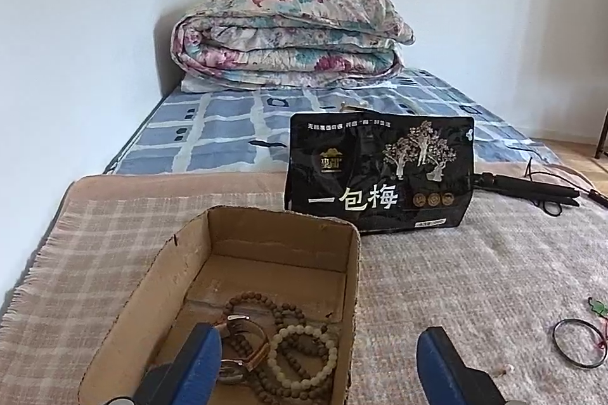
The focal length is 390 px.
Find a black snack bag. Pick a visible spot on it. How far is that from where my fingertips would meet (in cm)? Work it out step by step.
Where the fingertips would meet: at (315, 333), depth ≈ 13.1 cm
Black snack bag: at (380, 172), depth ≈ 45.9 cm
Forward = object depth - fingertip depth = 45.9 - 13.1 = 32.8 cm
Right of the fingertips ≈ 7.7 cm
Down from the fingertips ≈ -10.6 cm
Distance = √(forward² + right² + down²) = √(32.8² + 7.7² + (-10.6)²) = 35.3 cm
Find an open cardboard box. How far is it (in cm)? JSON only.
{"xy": [276, 225], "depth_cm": 41.0}
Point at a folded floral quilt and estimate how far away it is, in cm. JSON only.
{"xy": [290, 37], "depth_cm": 107.7}
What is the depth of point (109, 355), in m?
0.251
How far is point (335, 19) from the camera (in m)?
1.033
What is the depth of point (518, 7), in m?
1.488
